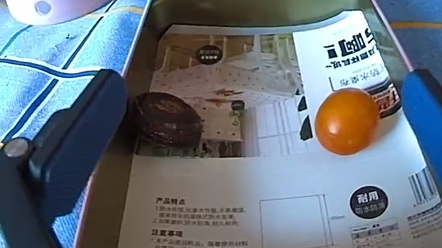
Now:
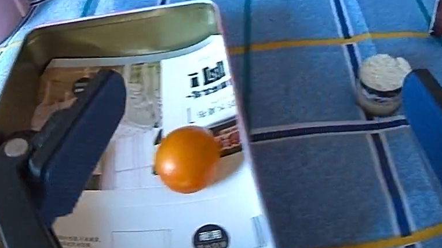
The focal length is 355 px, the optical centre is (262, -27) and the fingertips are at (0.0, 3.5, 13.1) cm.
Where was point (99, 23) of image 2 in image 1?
out of view
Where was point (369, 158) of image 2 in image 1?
out of view
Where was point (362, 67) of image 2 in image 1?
out of view
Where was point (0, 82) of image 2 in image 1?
[107, 45]
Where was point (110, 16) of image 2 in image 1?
out of view
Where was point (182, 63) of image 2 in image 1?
[315, 36]
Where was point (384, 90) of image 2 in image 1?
out of view
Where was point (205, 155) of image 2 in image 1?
[371, 115]
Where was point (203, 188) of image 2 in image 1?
[360, 149]
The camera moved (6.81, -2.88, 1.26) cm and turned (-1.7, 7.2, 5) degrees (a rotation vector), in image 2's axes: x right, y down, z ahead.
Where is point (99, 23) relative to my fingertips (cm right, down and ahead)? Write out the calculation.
Match in image 1: out of view, so can't triangulate
Estimated depth ~ 23.5 cm
Right of the camera ~ -11.7 cm
Down from the camera ~ 3.6 cm
From the fingertips = (right, down, depth) - fingertips = (-11.7, 3.6, 23.5) - (0.0, 3.5, 13.1) = (-11.7, 0.1, 10.4) cm
Would the fingertips close on that exact spot? no
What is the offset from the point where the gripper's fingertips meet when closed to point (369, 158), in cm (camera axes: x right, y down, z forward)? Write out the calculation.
Match in image 1: out of view, so can't triangulate
Estimated depth ~ 17.3 cm
Right of the camera ~ 6.0 cm
Down from the camera ~ 10.3 cm
From the fingertips = (right, down, depth) - fingertips = (6.0, 10.3, 17.3) - (0.0, 3.5, 13.1) = (6.0, 6.8, 4.2) cm
Would the fingertips close on that exact spot? no
